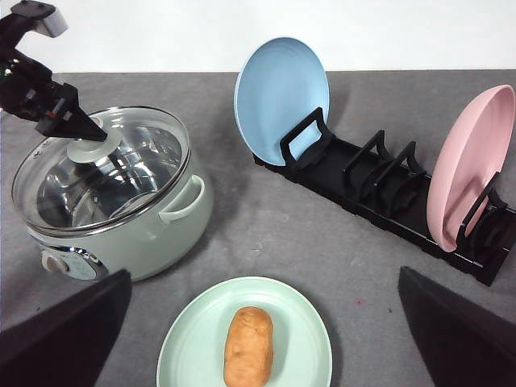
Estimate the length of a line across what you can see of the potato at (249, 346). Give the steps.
Real span: about 5.1 cm
Endpoints: (225, 346), (272, 346)
Span in the image = 272 - 225 = 47 px
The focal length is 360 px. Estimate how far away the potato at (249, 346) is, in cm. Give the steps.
Depth = focal length * real span / span in the image = 360 * 5.1 / 47 = 39.1 cm
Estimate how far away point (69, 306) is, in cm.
8.2
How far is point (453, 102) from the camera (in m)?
0.682
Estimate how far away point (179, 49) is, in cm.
88.6
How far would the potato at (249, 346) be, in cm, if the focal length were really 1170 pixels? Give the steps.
Depth = focal length * real span / span in the image = 1170 * 5.1 / 47 = 127.0 cm
